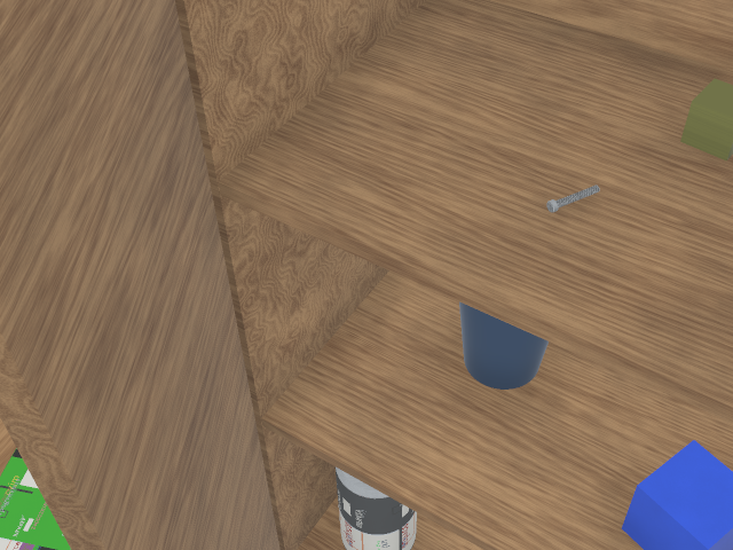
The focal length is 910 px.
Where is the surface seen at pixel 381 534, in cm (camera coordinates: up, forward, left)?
(-21.1, 74.2, -1.3)

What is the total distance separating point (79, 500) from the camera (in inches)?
12.73

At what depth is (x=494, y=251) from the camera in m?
0.441

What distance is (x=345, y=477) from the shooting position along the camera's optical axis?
2.329ft

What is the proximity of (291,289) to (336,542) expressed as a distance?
30.5cm

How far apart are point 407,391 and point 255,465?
4.71 inches

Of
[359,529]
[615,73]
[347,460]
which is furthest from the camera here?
[359,529]

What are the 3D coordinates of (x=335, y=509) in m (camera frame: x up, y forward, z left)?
(-0.212, 0.826, 0.028)

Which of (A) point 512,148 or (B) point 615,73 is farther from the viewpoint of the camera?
(B) point 615,73

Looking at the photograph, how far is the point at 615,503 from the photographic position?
23.03 inches

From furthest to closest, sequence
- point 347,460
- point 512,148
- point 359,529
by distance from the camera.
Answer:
point 359,529 > point 347,460 > point 512,148

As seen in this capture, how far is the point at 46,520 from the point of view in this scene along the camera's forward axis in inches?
20.35

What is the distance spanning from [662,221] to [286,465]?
37.3 centimetres

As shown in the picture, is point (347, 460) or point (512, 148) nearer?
point (512, 148)

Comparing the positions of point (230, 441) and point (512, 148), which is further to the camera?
point (230, 441)

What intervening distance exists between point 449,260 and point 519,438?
22.7cm

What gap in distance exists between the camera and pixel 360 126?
51.2 cm

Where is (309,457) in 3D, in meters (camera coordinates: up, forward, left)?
(-0.148, 0.742, 0.046)

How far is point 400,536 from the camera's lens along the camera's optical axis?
0.756 meters

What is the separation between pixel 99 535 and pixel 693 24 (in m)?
0.427

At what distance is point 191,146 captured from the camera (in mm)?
445

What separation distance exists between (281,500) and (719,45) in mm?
457

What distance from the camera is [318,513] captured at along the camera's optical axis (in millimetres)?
812
